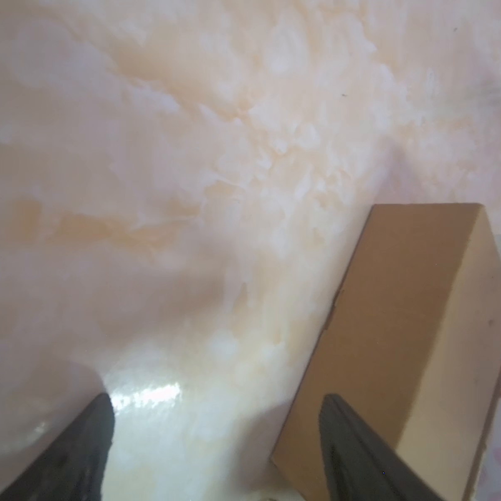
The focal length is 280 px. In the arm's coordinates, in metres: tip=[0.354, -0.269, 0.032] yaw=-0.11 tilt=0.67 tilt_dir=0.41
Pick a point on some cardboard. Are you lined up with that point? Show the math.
Cardboard: pixel (413, 347)
Where the gripper would land, going straight down: (179, 377)
Gap right in the image ~ 0.092 m
Gap up in the image ~ 0.005 m
Image right, in the arm's axes = (cos(yaw), sin(yaw)) = (cos(-0.11), sin(-0.11)) = (0.994, -0.110)
Image up, in the arm's axes = (-sin(yaw), cos(yaw)) = (0.110, 0.994)
Move = gap right * image right + gap up * image up = 0.092 * (0.994, -0.110) + 0.005 * (0.110, 0.994) = (0.092, -0.005) m
Goal = tip + move = (0.354, -0.269) + (0.092, -0.005) = (0.446, -0.274) m
Distance to move = sqrt(0.092**2 + (-0.005)**2) = 0.092 m
Lined up (within 0.02 m)? 0.092 >= 0.02, so no
